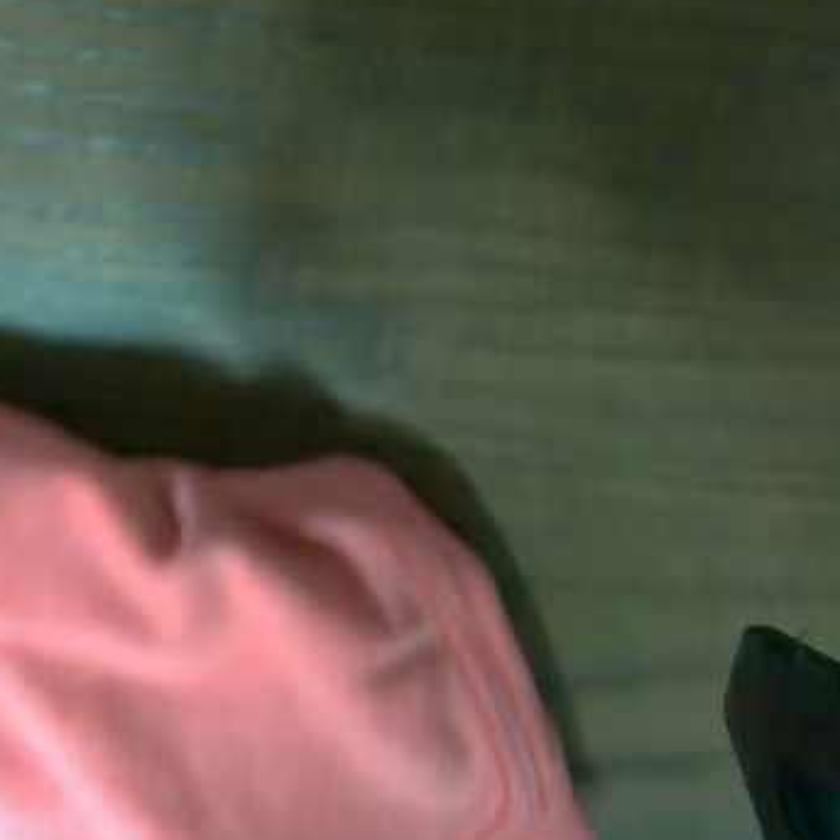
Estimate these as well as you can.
The left/right displacement of the coral-red garment @ x=236, y=677 relative to the tool tip is two centimetres to the left.
Projected onto the approach axis, the distance from the fingertips to the coral-red garment @ x=236, y=677 comes to six centimetres.
